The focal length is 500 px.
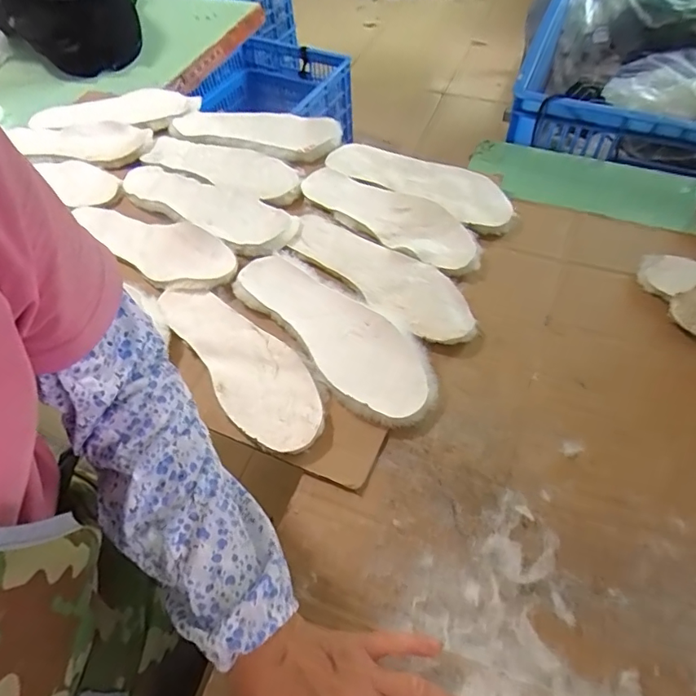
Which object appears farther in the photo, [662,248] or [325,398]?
[662,248]

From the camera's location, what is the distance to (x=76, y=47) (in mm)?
924

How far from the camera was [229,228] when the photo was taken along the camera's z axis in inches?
26.06

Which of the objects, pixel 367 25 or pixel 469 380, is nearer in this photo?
pixel 469 380

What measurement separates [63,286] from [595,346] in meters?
0.520

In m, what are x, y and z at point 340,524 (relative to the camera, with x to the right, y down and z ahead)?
(-0.007, 0.165, 0.463)

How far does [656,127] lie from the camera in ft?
2.304

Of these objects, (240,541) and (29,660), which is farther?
(240,541)

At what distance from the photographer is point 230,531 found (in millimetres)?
331

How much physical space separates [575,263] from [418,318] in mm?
225

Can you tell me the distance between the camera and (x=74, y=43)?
91.9cm

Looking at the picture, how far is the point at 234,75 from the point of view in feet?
5.763

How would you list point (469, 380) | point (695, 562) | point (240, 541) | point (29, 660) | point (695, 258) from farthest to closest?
point (695, 258) → point (469, 380) → point (695, 562) → point (240, 541) → point (29, 660)

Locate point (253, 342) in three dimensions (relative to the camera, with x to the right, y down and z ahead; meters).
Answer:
(-0.108, -0.006, 0.562)

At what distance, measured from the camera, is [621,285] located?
60.3 centimetres

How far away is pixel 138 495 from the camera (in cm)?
32.1

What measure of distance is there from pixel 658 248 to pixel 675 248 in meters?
0.020

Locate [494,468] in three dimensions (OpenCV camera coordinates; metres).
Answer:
(0.142, 0.117, 0.481)

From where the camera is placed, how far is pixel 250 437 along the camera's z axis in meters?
0.495

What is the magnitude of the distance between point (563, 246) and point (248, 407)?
0.443 metres

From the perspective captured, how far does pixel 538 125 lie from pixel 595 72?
37.4 centimetres

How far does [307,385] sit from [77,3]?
90.0 cm

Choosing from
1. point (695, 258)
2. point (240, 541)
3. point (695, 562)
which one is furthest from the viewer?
point (695, 258)
